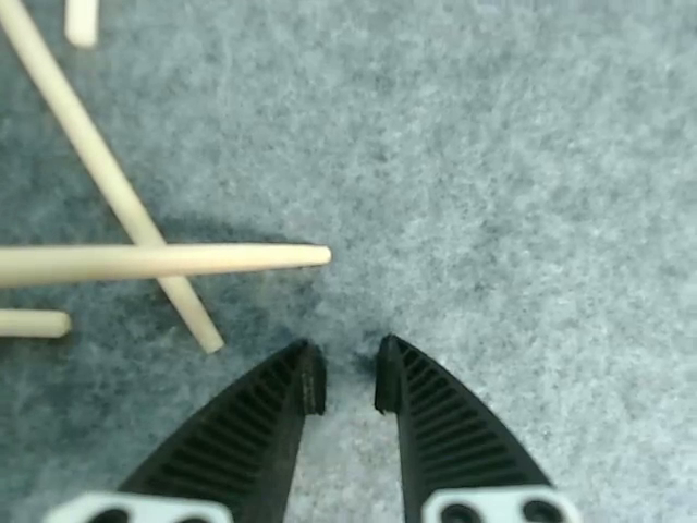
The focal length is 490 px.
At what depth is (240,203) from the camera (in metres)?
0.111

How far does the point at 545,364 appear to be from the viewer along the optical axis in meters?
0.121

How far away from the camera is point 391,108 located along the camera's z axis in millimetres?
112

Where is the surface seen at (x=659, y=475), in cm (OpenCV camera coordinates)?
(7.7, 5.5, 12.6)

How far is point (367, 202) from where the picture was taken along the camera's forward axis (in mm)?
114

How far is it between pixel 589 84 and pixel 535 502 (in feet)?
0.300

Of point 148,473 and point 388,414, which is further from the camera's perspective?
point 388,414

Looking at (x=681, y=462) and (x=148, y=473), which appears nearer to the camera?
(x=148, y=473)

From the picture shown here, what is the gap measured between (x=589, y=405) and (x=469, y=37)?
3.66 inches

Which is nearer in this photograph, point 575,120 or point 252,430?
point 252,430

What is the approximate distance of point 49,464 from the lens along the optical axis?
0.370 ft

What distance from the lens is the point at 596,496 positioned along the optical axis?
0.125 m

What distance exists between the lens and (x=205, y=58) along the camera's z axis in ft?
0.352

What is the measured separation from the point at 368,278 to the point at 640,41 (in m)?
0.084

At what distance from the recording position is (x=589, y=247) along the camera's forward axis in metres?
0.119

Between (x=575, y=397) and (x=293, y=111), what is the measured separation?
0.097 metres

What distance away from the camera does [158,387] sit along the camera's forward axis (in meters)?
0.113

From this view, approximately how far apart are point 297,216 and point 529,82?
62mm

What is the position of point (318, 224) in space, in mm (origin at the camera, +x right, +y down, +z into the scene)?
(-10, -9, 113)

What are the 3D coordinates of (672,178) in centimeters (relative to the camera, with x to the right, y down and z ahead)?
(7.5, -2.0, 11.8)

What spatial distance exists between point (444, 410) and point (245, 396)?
3.9 centimetres
